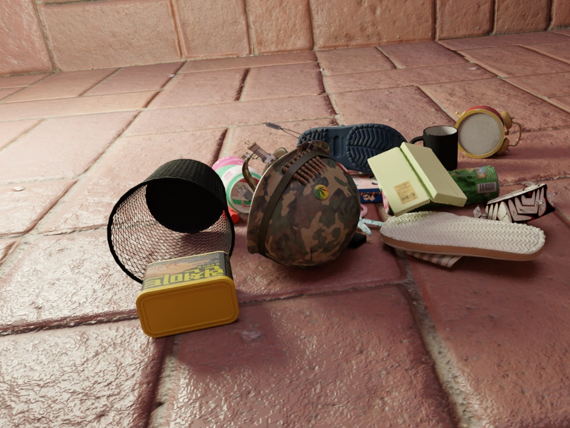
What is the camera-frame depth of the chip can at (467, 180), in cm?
105.8
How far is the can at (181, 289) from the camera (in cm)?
78.8
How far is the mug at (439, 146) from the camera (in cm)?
124.2
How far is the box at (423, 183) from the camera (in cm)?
99.4
